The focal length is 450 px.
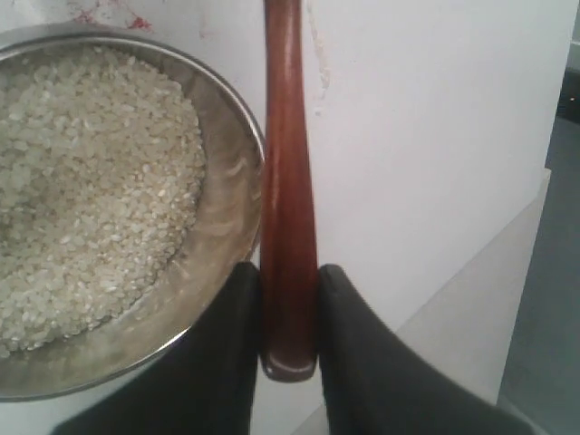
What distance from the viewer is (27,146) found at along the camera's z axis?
0.497 feet

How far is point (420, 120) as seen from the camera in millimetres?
369

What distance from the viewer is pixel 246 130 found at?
173 mm

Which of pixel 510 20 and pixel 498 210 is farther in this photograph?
pixel 498 210

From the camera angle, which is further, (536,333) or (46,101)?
(536,333)

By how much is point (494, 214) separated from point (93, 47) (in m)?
0.515

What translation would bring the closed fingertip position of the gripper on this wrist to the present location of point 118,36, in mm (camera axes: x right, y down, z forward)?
(-52, -81, 13)

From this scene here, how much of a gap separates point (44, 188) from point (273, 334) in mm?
120

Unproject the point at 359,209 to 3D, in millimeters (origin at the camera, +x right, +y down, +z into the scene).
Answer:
(58, 9, 368)

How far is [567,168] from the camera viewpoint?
36.18 inches

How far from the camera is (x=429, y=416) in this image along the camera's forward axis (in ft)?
0.201

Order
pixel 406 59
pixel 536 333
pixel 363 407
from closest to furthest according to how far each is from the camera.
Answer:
pixel 363 407 → pixel 406 59 → pixel 536 333

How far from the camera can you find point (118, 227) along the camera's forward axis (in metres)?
0.187

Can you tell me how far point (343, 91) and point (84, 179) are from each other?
184 mm

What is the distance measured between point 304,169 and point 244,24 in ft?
0.478

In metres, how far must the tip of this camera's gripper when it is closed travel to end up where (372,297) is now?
0.340

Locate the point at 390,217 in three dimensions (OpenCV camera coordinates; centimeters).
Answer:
(9.1, 1.7, 40.2)

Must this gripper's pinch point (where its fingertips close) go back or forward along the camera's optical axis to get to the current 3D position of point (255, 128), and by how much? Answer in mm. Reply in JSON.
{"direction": "forward", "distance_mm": 46}

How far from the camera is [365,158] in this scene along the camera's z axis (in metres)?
0.344

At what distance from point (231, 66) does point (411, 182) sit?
224mm

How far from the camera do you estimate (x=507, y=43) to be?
40.4cm

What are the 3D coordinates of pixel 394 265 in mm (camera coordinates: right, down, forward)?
(105, 66, 445)

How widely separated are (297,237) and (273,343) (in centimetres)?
3.5

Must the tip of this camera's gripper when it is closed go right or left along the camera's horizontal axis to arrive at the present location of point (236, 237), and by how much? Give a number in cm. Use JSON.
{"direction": "left", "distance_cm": 2.6}

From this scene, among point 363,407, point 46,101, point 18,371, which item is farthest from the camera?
point 18,371

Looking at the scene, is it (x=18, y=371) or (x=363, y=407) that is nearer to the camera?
(x=363, y=407)

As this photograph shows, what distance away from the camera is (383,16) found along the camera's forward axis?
29.4 centimetres
